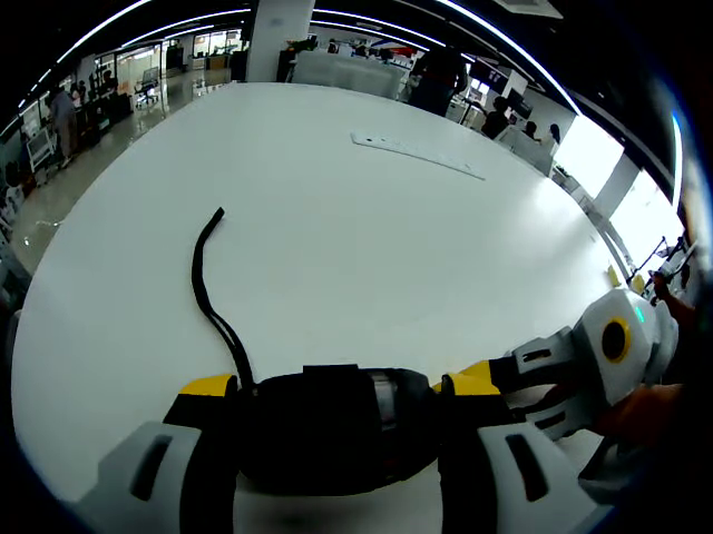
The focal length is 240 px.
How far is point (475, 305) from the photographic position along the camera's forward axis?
204mm

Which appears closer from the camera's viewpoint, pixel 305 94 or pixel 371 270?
pixel 371 270

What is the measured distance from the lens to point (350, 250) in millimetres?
208

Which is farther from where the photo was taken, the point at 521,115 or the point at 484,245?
the point at 521,115

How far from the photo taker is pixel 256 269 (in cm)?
17.4

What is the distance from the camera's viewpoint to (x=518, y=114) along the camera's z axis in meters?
2.462

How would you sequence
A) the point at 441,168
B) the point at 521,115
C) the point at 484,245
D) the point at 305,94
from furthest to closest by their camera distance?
1. the point at 521,115
2. the point at 305,94
3. the point at 441,168
4. the point at 484,245

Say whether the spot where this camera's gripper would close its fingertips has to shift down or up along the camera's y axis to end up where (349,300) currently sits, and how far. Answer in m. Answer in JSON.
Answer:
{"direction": "up", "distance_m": 0.037}

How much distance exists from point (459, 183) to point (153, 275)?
0.456 m

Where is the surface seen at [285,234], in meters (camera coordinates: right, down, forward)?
(-0.057, -0.034, 0.203)

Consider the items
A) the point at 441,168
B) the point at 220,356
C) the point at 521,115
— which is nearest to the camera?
the point at 220,356

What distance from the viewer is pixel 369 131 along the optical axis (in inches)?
16.37

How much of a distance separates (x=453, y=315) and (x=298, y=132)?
1.196ft

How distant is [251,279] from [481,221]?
1.030ft

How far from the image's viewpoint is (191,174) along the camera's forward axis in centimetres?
22.8

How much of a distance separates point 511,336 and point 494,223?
20.0 cm

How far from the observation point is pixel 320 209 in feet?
0.761

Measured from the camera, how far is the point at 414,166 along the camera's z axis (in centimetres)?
35.7

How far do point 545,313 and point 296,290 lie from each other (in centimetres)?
30.6

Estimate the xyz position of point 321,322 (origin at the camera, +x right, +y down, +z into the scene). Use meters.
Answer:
(-0.020, 0.035, 0.162)

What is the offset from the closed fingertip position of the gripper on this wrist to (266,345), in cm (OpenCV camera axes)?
(-5.8, -1.0, 2.7)

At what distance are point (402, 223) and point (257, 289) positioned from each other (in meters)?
0.166

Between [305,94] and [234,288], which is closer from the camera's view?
[234,288]

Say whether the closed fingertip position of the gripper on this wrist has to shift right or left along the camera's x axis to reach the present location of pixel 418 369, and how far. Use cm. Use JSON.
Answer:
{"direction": "right", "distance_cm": 4.7}

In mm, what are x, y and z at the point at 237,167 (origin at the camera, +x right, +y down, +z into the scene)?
(-140, -132, 251)

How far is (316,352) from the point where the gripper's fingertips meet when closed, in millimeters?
41

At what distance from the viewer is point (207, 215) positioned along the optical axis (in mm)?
195
